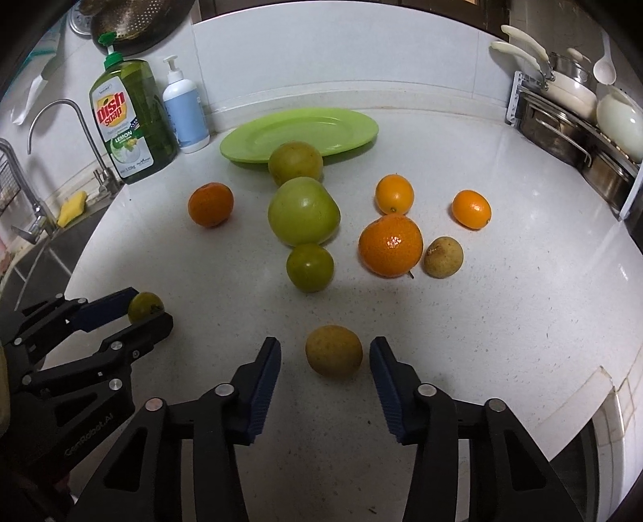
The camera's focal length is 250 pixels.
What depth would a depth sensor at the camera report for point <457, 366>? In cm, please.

12 centimetres

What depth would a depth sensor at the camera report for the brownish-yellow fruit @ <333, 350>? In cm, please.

11 centimetres

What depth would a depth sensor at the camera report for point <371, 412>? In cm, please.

11 centimetres

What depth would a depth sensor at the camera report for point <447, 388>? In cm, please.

11 centimetres

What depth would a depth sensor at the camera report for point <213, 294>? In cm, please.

16 centimetres

